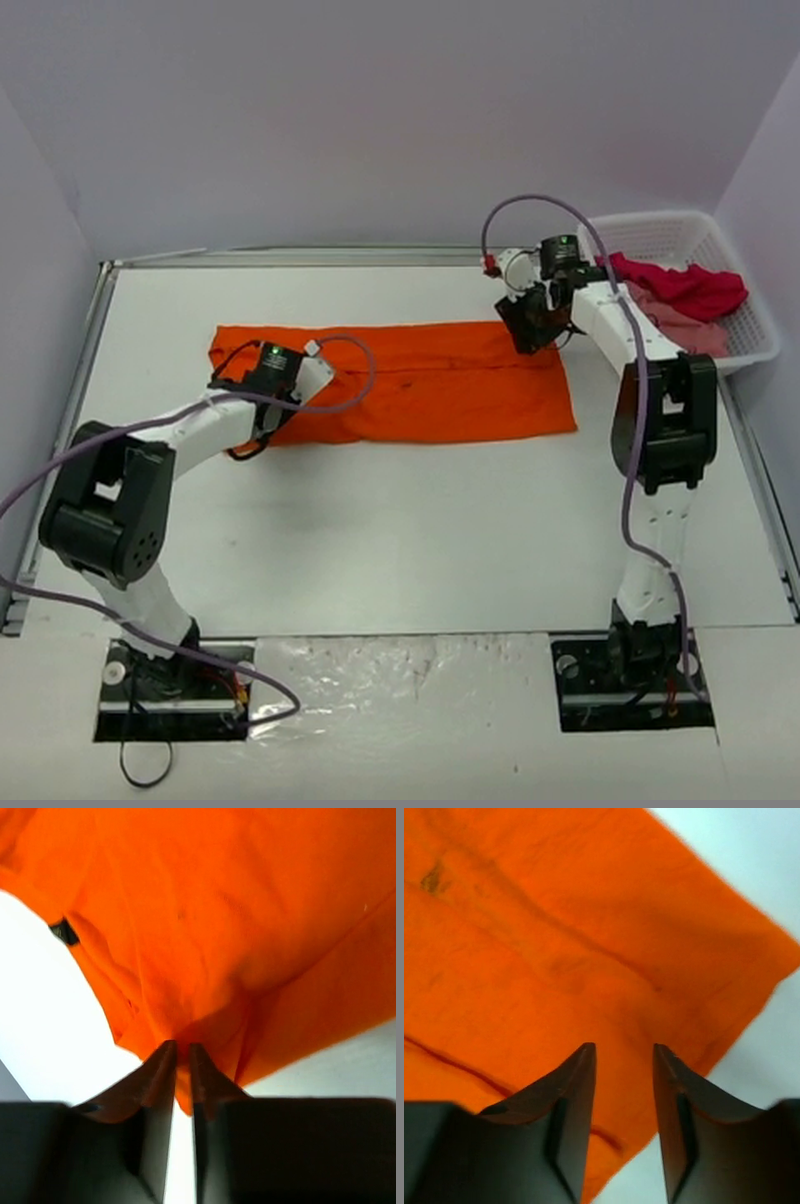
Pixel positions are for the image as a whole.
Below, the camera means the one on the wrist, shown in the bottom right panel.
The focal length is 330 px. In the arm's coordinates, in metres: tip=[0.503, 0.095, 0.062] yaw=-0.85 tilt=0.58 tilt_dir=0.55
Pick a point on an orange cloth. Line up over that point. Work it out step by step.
Orange cloth: pixel (527, 956)
Spot straight below the gripper: (614, 1015)
Gap right in the picture ~ -0.048 m
Gap up in the picture ~ 0.038 m
Picture right, in the arm's axes = (cos(yaw), sin(yaw)) = (cos(-0.85), sin(-0.85)) = (0.660, -0.751)
Picture up, in the arm's axes = (-sin(yaw), cos(yaw)) = (0.751, 0.660)
Move = gap right * picture right + gap up * picture up = -0.048 * (0.660, -0.751) + 0.038 * (0.751, 0.660) = (-0.003, 0.061) m
Goal = tip + move = (0.503, 0.095) + (-0.003, 0.061) = (0.500, 0.156) m
Distance to move = sqrt((-0.003)**2 + 0.061**2) = 0.061 m
Lined up before the move (within 0.02 m)? 0.061 >= 0.02, so no
